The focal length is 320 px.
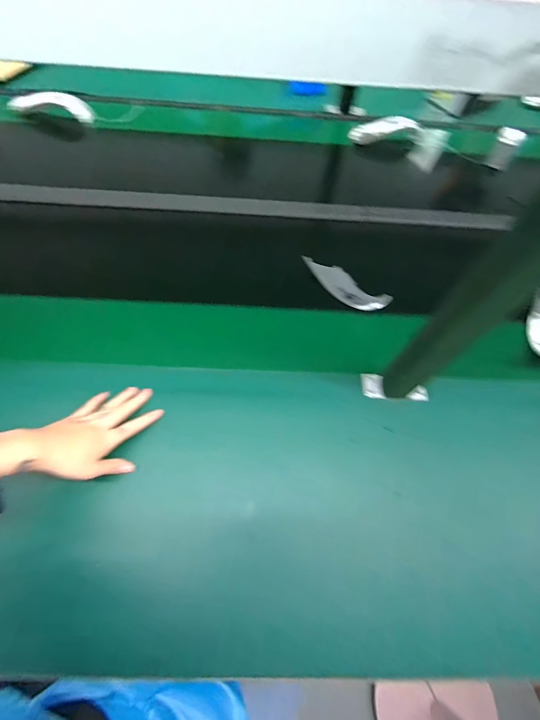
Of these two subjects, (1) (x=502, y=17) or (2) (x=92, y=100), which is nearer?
(1) (x=502, y=17)

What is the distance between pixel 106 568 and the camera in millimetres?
562

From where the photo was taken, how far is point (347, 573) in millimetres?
505

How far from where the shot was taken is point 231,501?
0.626 metres

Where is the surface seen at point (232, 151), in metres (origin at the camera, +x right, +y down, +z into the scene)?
(-0.178, -0.980, 1.496)

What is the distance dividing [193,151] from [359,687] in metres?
2.196

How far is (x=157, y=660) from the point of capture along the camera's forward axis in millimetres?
546

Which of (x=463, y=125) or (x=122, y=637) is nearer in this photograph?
(x=122, y=637)

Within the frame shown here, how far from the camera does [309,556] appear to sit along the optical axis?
547 mm

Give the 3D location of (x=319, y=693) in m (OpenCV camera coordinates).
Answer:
(0.166, 1.125, 1.073)

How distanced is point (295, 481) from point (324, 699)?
1.016 meters

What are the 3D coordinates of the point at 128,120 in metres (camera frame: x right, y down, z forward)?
(-0.423, -0.715, 0.951)

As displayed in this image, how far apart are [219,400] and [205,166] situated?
1.401 meters

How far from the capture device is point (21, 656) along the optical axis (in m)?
0.487

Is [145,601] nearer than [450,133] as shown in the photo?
Yes

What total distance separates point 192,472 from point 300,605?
0.299m

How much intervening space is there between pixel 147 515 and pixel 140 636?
0.634 ft

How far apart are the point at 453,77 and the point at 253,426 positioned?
0.578 metres

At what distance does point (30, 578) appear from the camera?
508mm

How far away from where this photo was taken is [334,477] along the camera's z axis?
1.825 ft

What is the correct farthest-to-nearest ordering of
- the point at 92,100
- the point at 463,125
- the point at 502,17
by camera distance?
the point at 463,125 → the point at 92,100 → the point at 502,17

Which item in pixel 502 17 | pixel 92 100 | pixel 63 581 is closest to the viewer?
pixel 502 17

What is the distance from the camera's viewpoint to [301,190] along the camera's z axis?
61.55 inches
